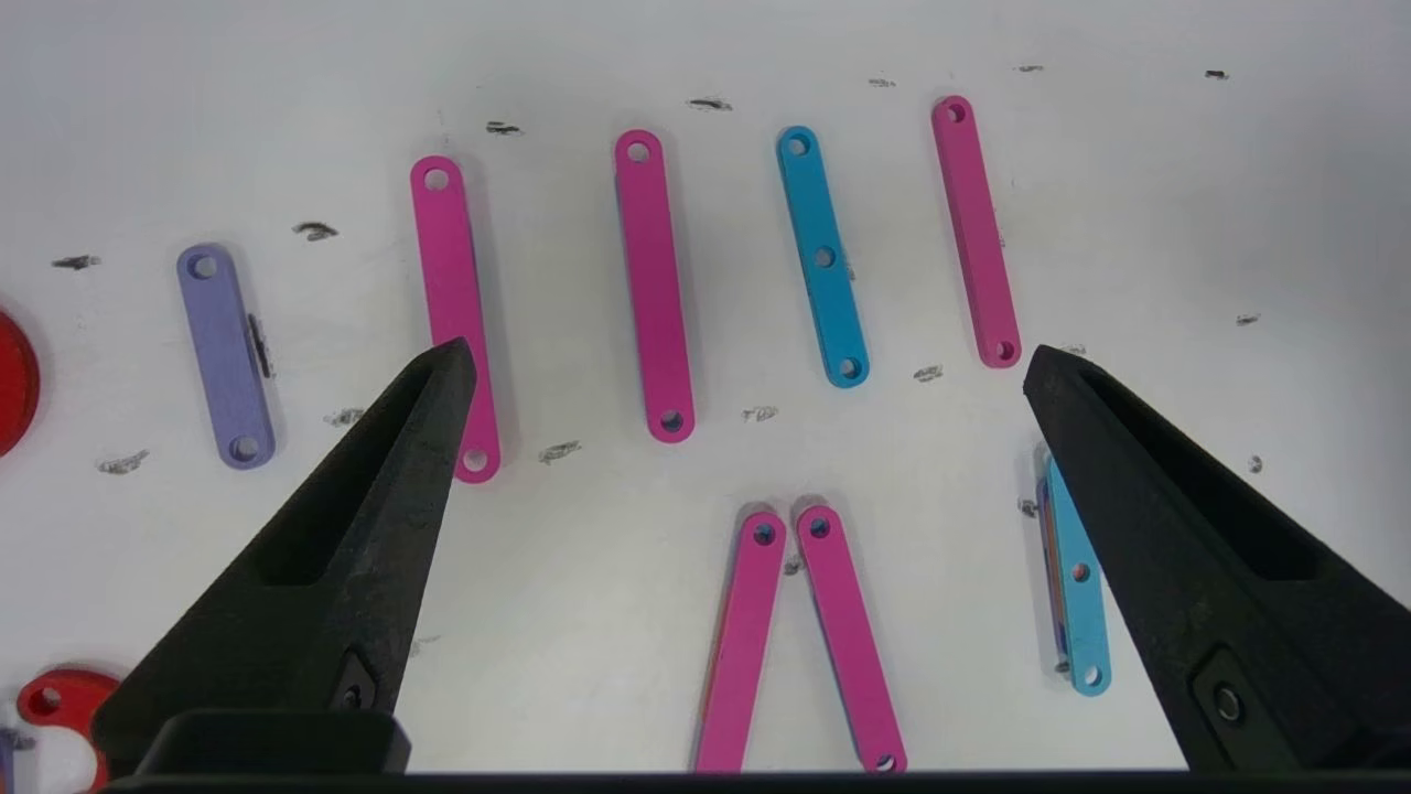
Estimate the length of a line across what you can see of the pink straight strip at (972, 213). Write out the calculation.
Real size ≈ 13.0 cm
Endpoints: (948, 98), (1004, 368)
Size in the image = sqrt((1004 - 948)^2 + (368 - 98)^2) = 276 px
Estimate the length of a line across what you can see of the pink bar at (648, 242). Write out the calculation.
Real size ≈ 13.2 cm
Endpoints: (635, 129), (672, 442)
Size in the image = sqrt((672 - 635)^2 + (442 - 129)^2) = 315 px
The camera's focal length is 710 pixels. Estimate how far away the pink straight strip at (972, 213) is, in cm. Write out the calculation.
Depth = focal length * real size / size in the image = 710 * 13.0 / 276 = 33.4 cm
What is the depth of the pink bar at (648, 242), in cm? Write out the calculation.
Depth = focal length * real size / size in the image = 710 * 13.2 / 315 = 29.8 cm
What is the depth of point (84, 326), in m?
0.269
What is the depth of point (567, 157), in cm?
30.4
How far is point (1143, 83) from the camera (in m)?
0.357
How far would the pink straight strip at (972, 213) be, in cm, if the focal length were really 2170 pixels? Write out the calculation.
Depth = focal length * real size / size in the image = 2170 * 13.0 / 276 = 102.2 cm
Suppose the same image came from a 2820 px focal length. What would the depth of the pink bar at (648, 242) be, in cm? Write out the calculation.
Depth = focal length * real size / size in the image = 2820 * 13.2 / 315 = 118.2 cm
